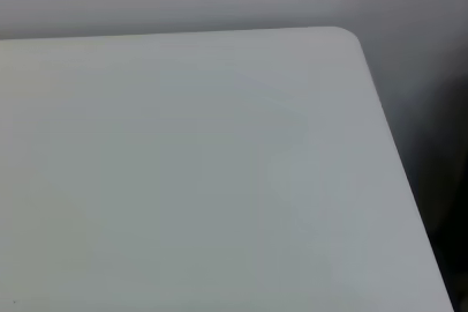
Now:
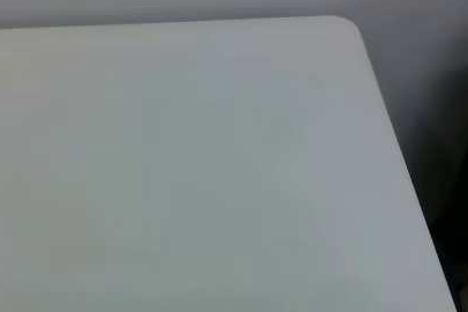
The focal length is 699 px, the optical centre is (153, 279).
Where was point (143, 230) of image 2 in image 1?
[143, 239]
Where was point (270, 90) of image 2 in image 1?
[269, 101]
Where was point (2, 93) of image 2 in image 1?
[4, 104]
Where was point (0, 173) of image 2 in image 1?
[1, 183]
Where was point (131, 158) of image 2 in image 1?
[132, 168]
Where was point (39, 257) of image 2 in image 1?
[40, 266]
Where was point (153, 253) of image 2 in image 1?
[153, 262]
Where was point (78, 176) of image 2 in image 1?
[79, 185]
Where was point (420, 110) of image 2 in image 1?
[420, 120]
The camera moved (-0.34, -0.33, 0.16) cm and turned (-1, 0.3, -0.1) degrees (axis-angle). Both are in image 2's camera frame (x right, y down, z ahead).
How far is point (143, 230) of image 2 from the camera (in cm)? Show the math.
Same point in image 1: (143, 239)
Lens distortion: small
Corrected for the turn = (143, 239) rotated by (1, -0.3, 0.1) degrees = (139, 227)
Disparity in x = 139 - 143 = -4 px, too small to triangulate
Depth by eye ≈ 60.2 cm
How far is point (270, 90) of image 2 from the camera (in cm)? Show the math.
Same point in image 1: (269, 101)
Lens distortion: small
Corrected for the turn = (269, 101) rotated by (1, -0.3, 0.1) degrees = (266, 88)
Disparity in x = 266 - 270 = -4 px, too small to triangulate
Depth by eye ≈ 69.6 cm
